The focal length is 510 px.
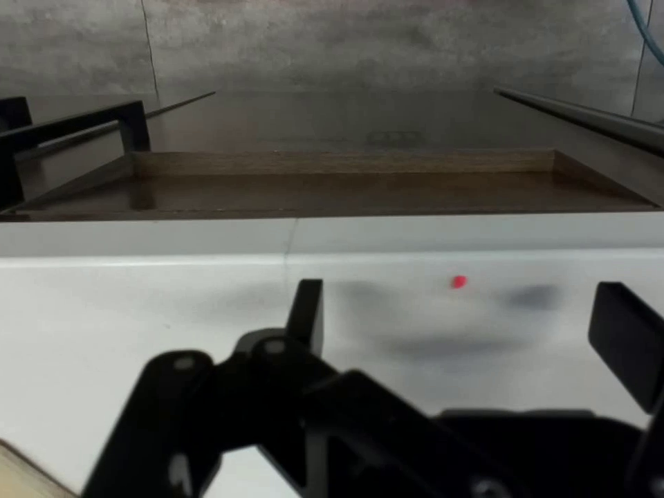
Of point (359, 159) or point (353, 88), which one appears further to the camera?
point (353, 88)

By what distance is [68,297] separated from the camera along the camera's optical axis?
6.89 inches

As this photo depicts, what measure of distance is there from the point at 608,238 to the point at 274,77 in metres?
0.857

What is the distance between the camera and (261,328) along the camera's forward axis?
0.582ft

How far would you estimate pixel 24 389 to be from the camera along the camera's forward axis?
7.49 inches

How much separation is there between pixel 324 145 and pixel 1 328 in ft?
0.965

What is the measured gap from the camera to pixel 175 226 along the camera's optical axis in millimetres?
191

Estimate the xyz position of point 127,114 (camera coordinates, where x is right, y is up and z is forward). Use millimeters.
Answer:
(-164, 108, 419)

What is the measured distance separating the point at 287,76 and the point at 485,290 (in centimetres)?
85.2

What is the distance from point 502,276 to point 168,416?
0.378ft

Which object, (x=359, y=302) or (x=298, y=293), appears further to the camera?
(x=359, y=302)

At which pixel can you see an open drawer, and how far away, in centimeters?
[344,194], 35.8 centimeters

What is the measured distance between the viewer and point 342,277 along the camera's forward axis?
0.169 meters

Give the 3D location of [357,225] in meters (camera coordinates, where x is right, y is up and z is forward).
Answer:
(0.010, 0.009, 0.187)

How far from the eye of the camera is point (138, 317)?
0.177 meters

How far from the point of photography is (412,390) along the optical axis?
0.186 meters

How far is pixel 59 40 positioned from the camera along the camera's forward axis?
936 millimetres

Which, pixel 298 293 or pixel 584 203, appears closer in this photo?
pixel 298 293
